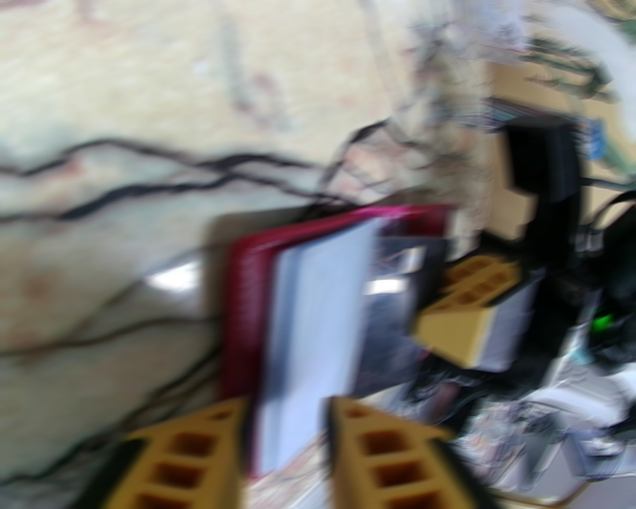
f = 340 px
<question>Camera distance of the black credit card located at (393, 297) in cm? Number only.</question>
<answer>13.7</answer>
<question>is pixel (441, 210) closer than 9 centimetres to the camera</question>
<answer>No.</answer>
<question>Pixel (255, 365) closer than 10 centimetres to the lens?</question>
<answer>Yes.</answer>
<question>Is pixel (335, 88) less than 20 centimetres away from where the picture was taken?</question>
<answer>Yes.</answer>
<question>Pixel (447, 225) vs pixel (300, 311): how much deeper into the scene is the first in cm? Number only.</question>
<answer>9.0</answer>
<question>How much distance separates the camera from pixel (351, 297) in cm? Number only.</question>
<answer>11.2</answer>
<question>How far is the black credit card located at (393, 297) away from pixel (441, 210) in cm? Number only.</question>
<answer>6.8</answer>
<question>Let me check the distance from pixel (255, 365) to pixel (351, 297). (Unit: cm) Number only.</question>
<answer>4.3</answer>
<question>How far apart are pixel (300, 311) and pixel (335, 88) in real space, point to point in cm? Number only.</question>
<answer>6.9</answer>
